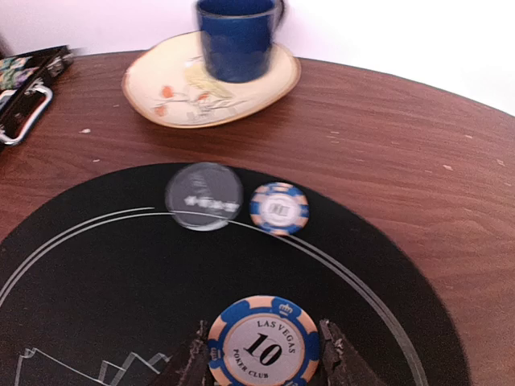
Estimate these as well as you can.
What does the chip located at (x=279, y=209) measure across?
[A] 0.022 metres [B] 0.044 metres [C] 0.062 metres [D] 0.032 metres
B
The chip located at (x=279, y=209) is how far from the camera?
[A] 0.128 metres [B] 0.206 metres
B
